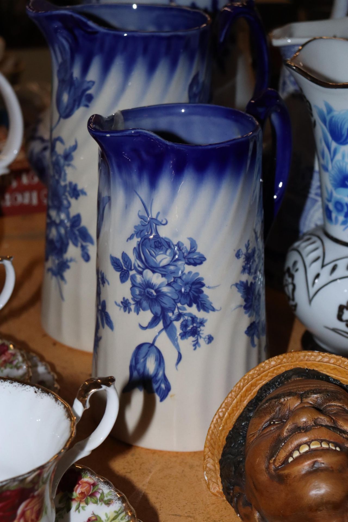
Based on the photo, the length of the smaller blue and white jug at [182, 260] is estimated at 7.5 inches.
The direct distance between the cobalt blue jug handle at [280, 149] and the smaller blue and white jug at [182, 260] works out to 4.3 inches.
